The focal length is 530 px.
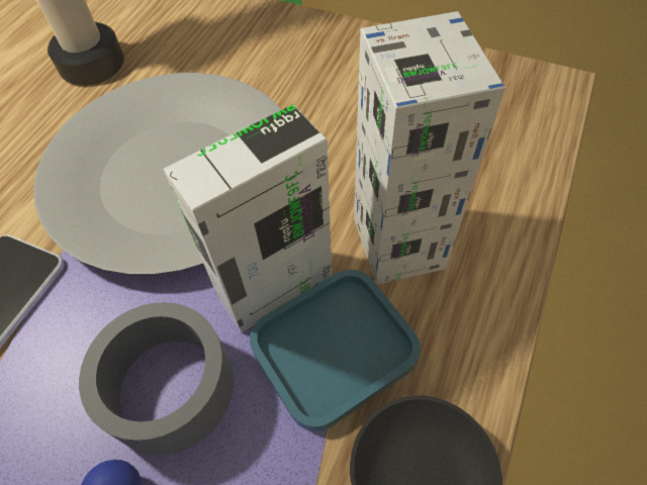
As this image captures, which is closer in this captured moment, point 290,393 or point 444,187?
point 444,187

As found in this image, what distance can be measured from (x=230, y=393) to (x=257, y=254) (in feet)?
0.386

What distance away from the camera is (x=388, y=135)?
314 mm

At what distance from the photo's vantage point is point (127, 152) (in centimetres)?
54.2

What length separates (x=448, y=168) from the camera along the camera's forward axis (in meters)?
0.343

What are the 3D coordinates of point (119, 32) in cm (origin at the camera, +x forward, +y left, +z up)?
(65.6, 25.1, 25.8)

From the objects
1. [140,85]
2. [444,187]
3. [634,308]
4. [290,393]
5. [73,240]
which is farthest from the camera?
[634,308]

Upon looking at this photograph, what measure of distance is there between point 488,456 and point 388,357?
0.326 feet

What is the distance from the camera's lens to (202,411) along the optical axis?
0.360 metres

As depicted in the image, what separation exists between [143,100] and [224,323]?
10.80 inches

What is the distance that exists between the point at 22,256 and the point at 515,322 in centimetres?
42.8

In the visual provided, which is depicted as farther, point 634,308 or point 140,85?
point 634,308

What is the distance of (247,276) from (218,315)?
0.278ft

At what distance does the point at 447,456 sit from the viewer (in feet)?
1.239

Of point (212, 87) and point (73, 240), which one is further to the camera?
point (212, 87)

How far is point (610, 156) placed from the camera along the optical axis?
1698 millimetres

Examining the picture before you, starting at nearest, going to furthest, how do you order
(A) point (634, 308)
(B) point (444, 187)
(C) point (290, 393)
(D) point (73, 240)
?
(B) point (444, 187) < (C) point (290, 393) < (D) point (73, 240) < (A) point (634, 308)

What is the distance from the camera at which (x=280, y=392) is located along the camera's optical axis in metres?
0.395

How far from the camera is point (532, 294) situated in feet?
1.471

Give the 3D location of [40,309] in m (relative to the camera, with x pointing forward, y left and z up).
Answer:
(0.453, 0.240, -0.057)

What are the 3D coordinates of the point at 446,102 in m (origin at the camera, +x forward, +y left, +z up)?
(0.293, -0.067, 0.077)

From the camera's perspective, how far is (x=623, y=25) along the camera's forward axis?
2.047m

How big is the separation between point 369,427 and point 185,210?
0.197 metres
